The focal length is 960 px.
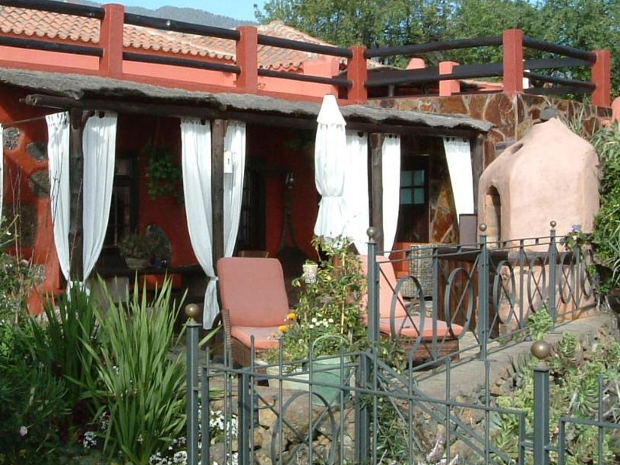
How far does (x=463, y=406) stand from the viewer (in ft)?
11.5

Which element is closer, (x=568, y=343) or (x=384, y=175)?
(x=568, y=343)

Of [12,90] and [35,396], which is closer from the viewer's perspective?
[35,396]

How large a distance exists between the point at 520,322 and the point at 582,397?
1116 mm

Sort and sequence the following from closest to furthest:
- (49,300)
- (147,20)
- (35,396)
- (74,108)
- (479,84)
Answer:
(35,396) → (49,300) → (74,108) → (147,20) → (479,84)

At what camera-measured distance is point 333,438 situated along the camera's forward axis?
4.77m

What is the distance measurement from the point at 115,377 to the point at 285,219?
23.6ft

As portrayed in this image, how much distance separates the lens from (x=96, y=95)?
814cm

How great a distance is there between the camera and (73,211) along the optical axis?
8.15 meters

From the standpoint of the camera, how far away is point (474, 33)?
26106 mm

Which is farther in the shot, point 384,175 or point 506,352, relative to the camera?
point 384,175

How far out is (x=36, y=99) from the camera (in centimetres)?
775

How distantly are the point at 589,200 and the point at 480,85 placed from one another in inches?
399

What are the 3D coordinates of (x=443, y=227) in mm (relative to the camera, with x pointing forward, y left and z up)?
(12675, -1742, 64)

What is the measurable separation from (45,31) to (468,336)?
9903 mm

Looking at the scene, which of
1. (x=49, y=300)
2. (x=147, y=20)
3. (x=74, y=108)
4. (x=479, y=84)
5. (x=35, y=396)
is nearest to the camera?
(x=35, y=396)

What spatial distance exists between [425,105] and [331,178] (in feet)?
14.7

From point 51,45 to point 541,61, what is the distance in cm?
854

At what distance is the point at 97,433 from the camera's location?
5718 millimetres

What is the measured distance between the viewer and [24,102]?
8.83 metres

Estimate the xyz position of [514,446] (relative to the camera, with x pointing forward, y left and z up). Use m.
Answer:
(5.89, -1.24, -1.30)

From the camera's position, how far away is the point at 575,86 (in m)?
14.0

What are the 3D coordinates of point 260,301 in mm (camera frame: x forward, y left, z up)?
(7380, 377, -529)
